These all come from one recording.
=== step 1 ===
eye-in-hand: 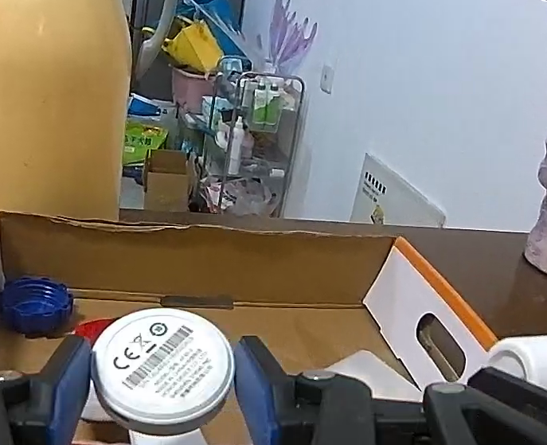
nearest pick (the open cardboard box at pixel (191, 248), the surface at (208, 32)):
The open cardboard box at pixel (191, 248).
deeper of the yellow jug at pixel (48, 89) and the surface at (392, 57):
The surface at (392, 57).
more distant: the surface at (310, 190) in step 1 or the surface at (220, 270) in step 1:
The surface at (310, 190) in step 1.
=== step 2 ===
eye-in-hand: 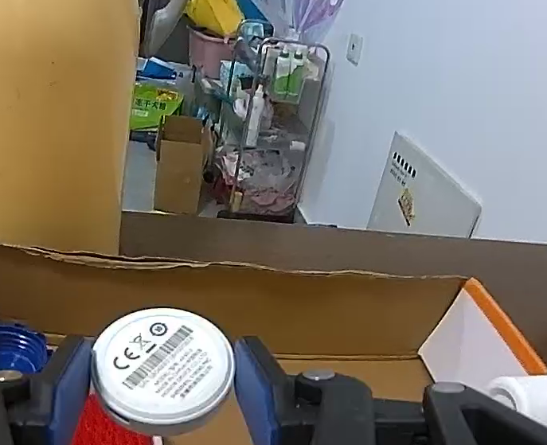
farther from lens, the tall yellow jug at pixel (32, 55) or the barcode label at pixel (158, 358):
The tall yellow jug.
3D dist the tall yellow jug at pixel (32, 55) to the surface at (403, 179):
1.26 m.
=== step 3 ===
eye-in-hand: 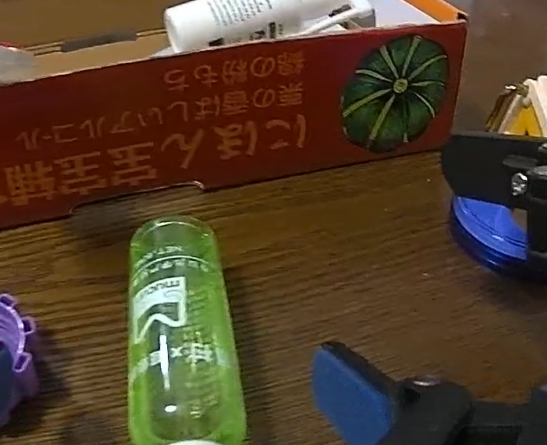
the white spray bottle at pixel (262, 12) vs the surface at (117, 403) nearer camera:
The surface at (117, 403).
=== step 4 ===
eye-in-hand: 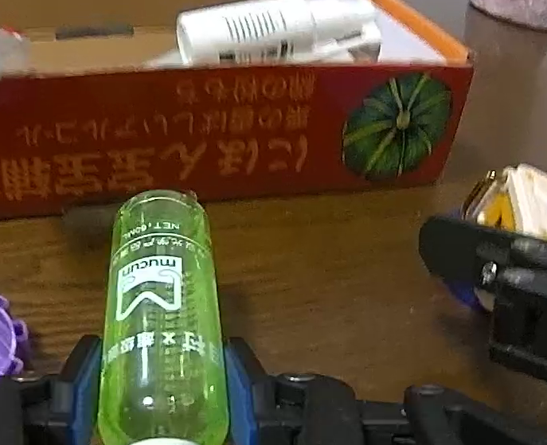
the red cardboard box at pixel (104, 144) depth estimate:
0.23 m.
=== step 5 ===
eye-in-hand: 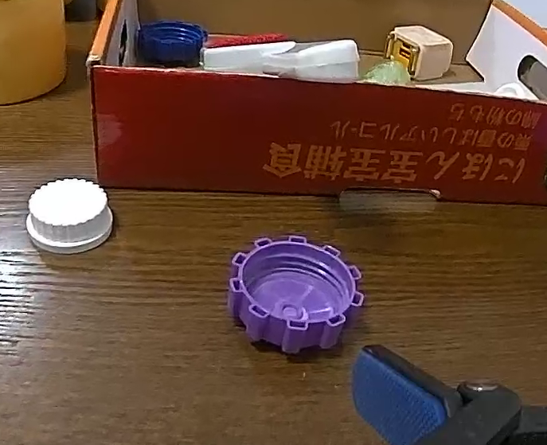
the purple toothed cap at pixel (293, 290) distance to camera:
0.25 m.
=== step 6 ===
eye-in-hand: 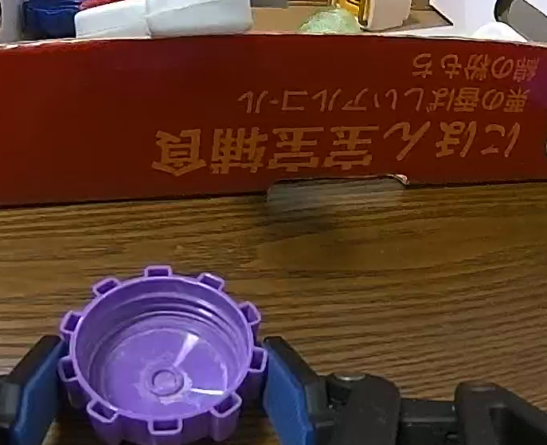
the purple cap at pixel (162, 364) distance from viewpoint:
0.15 m.
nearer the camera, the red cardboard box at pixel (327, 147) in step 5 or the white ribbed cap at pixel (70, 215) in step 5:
The white ribbed cap.
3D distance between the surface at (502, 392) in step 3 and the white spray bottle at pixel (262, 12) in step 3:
0.18 m.
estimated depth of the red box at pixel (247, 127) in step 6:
0.21 m.
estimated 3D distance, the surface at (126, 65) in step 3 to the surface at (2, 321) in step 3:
0.11 m.
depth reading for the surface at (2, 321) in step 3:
0.18 m.
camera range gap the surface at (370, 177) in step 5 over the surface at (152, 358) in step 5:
0.09 m.
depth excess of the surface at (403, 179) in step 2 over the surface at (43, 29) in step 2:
1.17 m.
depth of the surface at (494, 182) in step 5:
0.33 m.
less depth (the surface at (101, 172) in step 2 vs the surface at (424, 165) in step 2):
The surface at (101, 172) in step 2.
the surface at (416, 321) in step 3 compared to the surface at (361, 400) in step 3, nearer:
The surface at (361, 400) in step 3.
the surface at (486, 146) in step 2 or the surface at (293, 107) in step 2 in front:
The surface at (486, 146) in step 2.
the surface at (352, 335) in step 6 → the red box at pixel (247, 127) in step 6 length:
0.08 m.
